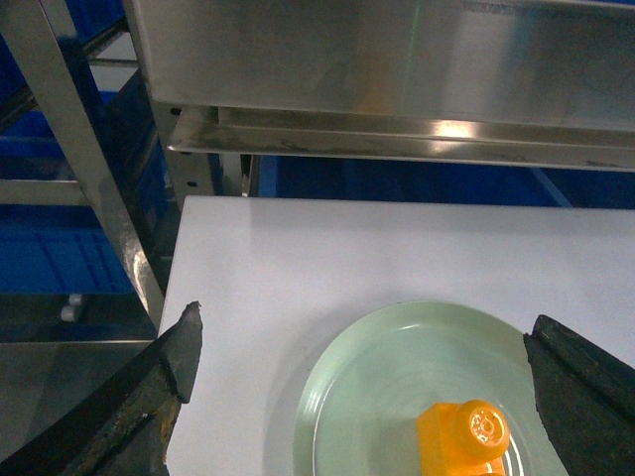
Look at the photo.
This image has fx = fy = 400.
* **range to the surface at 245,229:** 31 cm
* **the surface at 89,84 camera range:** 37 cm
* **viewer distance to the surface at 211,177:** 39 cm
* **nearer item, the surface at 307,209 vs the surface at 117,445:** the surface at 117,445
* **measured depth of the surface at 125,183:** 46 cm
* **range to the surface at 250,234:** 31 cm
